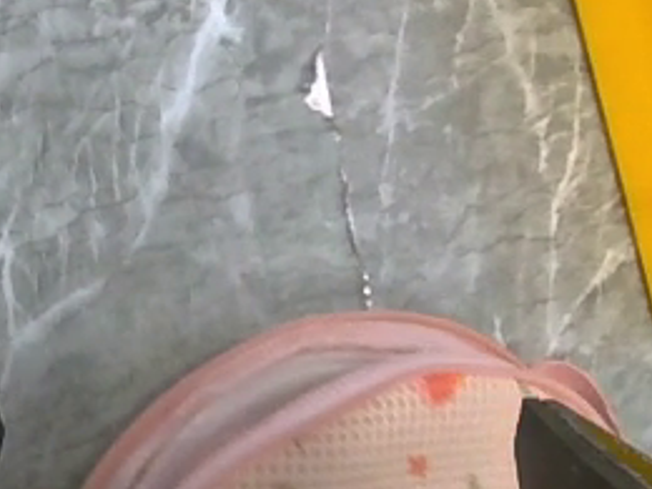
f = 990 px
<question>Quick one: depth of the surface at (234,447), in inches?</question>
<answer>8 inches</answer>
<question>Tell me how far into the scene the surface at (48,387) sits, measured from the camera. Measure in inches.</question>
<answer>10 inches</answer>
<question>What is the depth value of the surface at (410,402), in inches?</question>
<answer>9 inches</answer>
